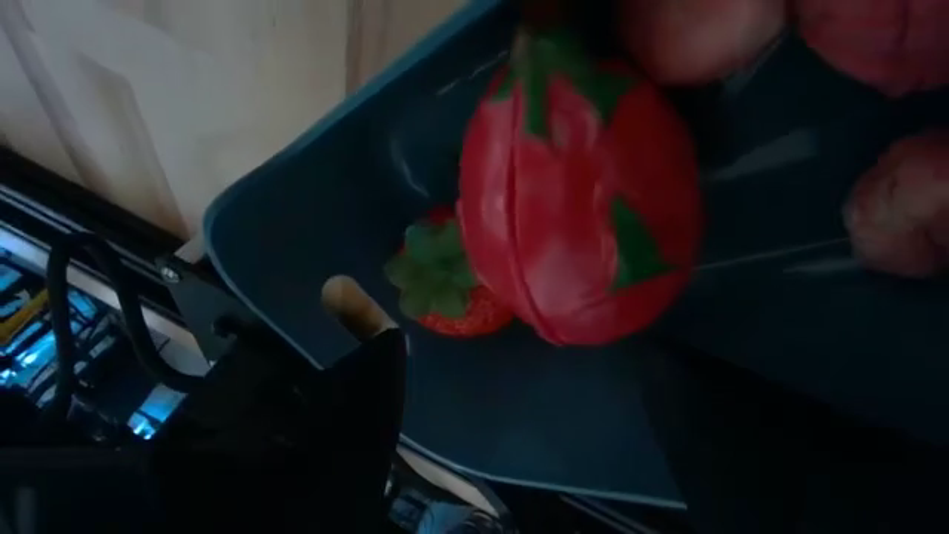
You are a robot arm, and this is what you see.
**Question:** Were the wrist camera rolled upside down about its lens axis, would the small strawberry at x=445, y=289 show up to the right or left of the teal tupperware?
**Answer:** left

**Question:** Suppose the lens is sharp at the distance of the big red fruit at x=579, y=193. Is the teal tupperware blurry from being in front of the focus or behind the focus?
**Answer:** behind the focus

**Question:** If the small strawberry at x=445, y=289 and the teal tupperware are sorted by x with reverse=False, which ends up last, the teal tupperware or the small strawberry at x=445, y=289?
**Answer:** the small strawberry

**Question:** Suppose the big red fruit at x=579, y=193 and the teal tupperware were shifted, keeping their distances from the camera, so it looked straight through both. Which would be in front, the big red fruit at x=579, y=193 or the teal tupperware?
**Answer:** the big red fruit

